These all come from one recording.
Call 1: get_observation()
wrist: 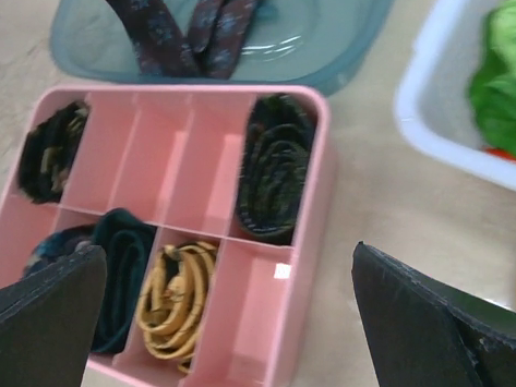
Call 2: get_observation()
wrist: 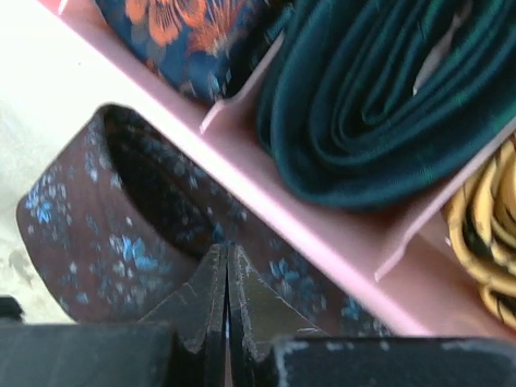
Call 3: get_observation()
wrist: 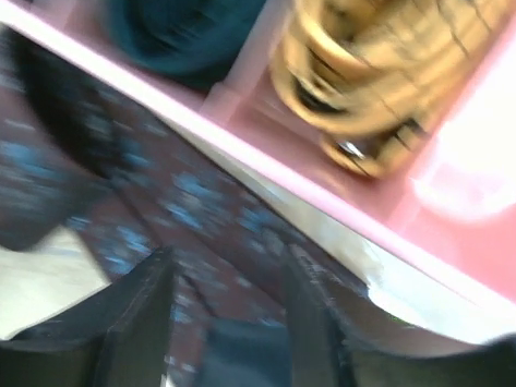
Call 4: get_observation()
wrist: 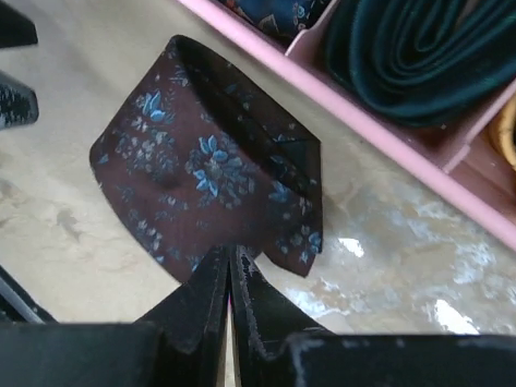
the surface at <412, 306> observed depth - 216 mm.
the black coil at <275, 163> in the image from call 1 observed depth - 327 mm.
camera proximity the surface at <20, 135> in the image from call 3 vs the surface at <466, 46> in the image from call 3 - The surface at <466, 46> in the image from call 3.
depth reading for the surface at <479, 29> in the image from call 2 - 128 mm.
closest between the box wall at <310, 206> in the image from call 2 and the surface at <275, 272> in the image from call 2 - The box wall at <310, 206> in the image from call 2.
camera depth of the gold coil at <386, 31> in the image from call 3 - 113 mm.
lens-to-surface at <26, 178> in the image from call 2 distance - 242 mm.
